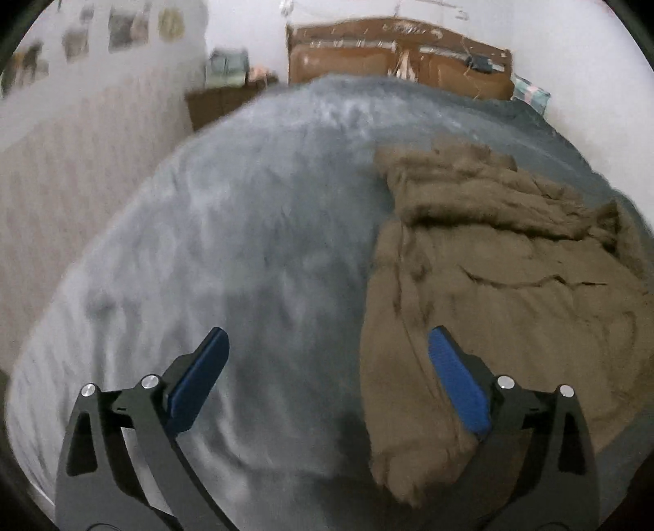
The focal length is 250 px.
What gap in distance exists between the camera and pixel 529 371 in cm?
16.3

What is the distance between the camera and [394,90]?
116.4 cm

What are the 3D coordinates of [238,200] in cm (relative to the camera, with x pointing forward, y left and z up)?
(36.3, 13.7, 9.2)

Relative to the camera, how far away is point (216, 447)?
147 millimetres

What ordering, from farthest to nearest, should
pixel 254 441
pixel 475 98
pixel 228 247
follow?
pixel 475 98 > pixel 228 247 > pixel 254 441

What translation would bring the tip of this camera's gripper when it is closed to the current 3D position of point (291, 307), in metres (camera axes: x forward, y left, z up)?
(0.115, 0.036, -0.012)

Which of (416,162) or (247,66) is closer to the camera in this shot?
(416,162)

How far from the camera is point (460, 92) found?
1384mm

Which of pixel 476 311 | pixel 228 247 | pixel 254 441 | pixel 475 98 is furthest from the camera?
pixel 475 98

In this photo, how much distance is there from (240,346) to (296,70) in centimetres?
203.5

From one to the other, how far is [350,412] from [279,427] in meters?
0.059

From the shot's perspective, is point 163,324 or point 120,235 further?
point 120,235

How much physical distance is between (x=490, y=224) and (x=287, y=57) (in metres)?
2.110

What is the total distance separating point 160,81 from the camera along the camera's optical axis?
1.141 meters

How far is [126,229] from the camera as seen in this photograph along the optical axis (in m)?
0.312

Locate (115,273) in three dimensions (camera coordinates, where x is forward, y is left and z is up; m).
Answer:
(0.236, 0.270, -0.017)

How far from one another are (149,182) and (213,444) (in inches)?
21.22

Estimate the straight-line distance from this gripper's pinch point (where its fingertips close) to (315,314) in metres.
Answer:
0.115

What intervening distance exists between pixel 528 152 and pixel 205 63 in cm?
246.7

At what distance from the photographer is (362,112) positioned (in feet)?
2.624

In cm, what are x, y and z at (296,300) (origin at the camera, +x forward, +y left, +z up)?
(25.2, 3.1, -4.1)

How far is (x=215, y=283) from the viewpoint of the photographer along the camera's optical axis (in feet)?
0.806

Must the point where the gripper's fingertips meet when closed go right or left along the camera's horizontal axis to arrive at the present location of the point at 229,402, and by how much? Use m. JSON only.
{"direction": "left", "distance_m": 0.084}

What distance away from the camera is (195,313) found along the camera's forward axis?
216mm

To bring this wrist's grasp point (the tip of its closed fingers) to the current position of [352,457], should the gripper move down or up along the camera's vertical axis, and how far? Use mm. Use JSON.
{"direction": "down", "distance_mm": 119}

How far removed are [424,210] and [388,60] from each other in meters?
1.828

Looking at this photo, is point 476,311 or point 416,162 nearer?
point 476,311
